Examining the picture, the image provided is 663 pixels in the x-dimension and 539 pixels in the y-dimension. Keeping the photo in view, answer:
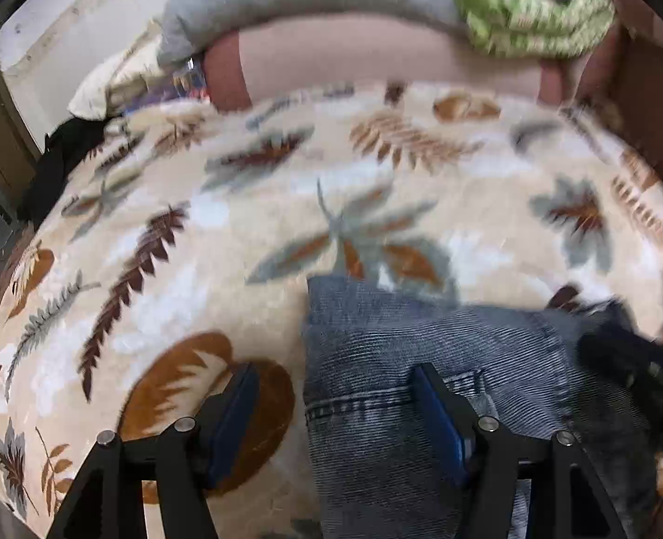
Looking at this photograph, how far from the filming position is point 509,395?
0.329 feet

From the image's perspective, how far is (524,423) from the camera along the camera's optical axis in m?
0.091

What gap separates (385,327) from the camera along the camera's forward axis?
12.9cm

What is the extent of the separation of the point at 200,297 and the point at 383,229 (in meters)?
0.158

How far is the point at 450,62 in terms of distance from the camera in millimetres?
411

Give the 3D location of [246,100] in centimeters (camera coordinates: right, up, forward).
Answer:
(-16.8, 33.8, 47.8)

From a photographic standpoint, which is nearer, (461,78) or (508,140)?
(508,140)

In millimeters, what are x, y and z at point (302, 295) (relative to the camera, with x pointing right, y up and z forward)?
(-20, -18, 200)

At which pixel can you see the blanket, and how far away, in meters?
[242,206], 0.268 meters

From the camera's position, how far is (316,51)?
1.385 ft

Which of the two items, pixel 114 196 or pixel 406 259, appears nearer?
pixel 406 259

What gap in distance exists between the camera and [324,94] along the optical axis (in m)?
0.447

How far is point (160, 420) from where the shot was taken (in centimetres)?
14.4

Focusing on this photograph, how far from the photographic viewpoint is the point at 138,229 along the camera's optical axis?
0.269 meters

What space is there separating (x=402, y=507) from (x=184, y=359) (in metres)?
0.165

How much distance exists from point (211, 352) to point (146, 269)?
12.3 cm

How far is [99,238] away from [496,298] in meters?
0.425

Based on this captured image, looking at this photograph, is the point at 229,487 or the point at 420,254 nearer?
the point at 229,487
